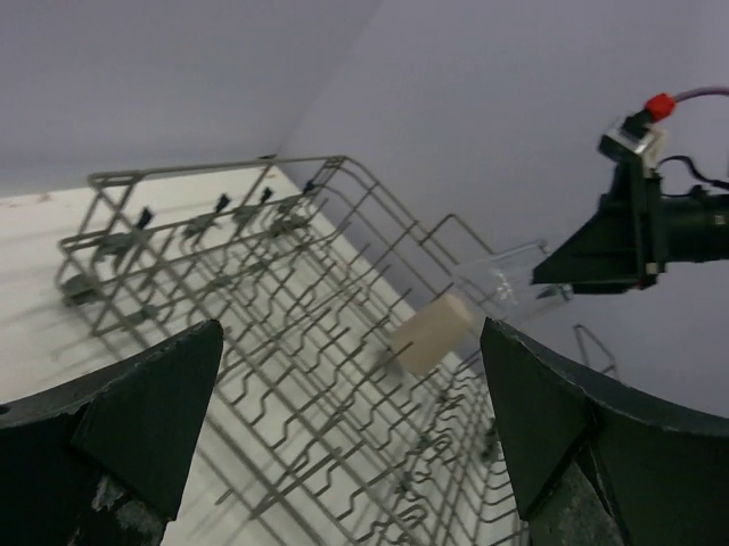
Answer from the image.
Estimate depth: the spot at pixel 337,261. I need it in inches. It's roughly 30.2 in from the lens.
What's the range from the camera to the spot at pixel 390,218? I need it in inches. Looks like 33.6 in.
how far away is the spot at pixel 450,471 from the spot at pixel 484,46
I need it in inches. Approximately 25.8 in.
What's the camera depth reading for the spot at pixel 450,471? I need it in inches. 22.2 in, roughly.
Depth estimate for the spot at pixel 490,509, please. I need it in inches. The spot at pixel 490,509 sits about 23.6 in away.
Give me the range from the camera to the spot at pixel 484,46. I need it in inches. Close to 28.6 in.
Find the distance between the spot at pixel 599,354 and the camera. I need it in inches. Maybe 30.6 in.
